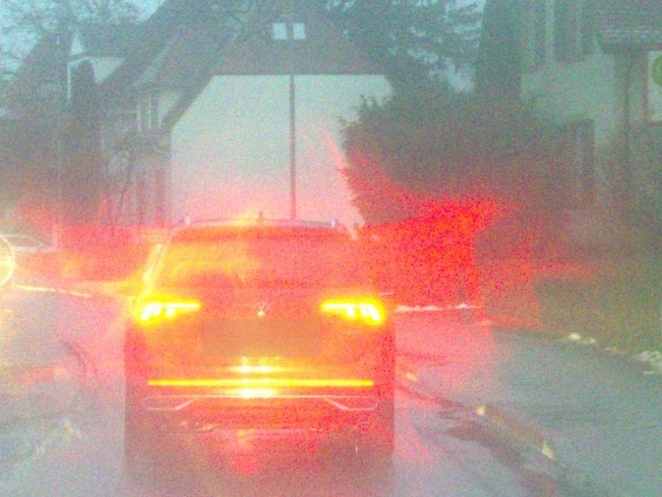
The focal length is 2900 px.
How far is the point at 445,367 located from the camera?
18449mm

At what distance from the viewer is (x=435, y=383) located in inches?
725

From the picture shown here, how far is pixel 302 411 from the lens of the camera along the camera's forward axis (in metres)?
18.3

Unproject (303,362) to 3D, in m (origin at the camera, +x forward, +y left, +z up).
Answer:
(18.42, 0.18, -0.72)

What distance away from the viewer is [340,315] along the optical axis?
18.4m

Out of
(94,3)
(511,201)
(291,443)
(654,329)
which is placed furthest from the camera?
(511,201)

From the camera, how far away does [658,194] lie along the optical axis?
55.3 m

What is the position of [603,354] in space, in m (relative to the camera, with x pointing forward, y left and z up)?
(34.82, -3.28, -1.27)

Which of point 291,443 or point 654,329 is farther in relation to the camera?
point 654,329

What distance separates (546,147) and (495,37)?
24.4ft

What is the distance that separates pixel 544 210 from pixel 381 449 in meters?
34.4

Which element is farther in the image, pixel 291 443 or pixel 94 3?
pixel 94 3

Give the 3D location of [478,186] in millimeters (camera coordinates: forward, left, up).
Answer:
(52215, -2650, 1111)

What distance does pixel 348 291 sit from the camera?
60.5 feet

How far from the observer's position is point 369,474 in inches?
722

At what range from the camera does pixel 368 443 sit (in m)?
18.4

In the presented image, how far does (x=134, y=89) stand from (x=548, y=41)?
127ft

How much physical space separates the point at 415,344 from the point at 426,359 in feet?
0.56

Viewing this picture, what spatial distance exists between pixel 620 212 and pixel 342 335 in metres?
38.6

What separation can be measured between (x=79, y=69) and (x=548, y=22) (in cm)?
3897

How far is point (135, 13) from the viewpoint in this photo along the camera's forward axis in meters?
23.9

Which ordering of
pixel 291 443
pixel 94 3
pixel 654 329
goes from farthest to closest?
pixel 654 329 → pixel 94 3 → pixel 291 443

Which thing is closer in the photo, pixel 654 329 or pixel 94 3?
pixel 94 3
